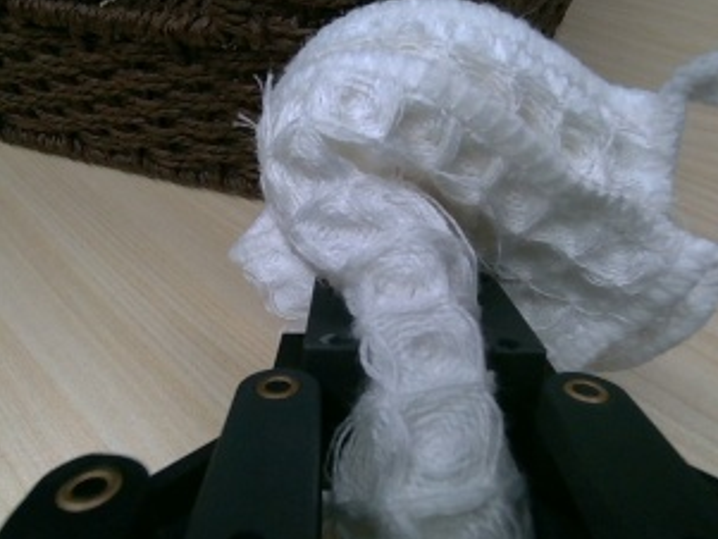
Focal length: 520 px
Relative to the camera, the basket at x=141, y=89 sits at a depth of 188 millimeters.
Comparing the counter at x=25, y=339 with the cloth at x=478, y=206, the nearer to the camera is the cloth.
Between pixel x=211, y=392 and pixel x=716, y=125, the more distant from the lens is pixel x=716, y=125.
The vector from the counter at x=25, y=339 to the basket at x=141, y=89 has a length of 99 millimeters.
